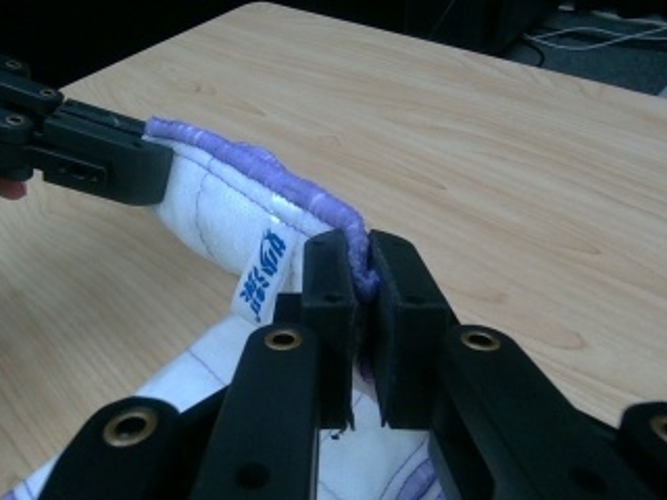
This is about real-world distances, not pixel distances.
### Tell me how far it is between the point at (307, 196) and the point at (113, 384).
18.1 cm

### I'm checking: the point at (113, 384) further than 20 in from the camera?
no

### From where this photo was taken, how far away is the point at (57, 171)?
14.5 cm

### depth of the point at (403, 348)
7.4 cm

